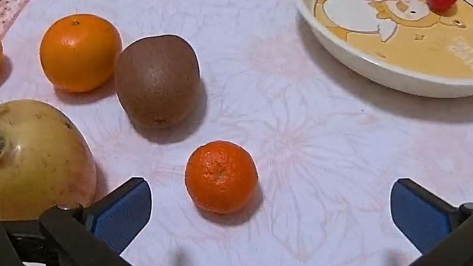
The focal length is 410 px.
Input: Find the distance between the cream plate at x=391, y=40 and the camera.
Output: That's 11.8 inches.
Input: Looking at the picture, what's the actual width of the kiwi at x=158, y=79?
Output: Somewhere near 2.0 inches.
Input: What depth would a depth sensor at the camera report for the kiwi at x=158, y=79?
Output: Around 8.8 inches.
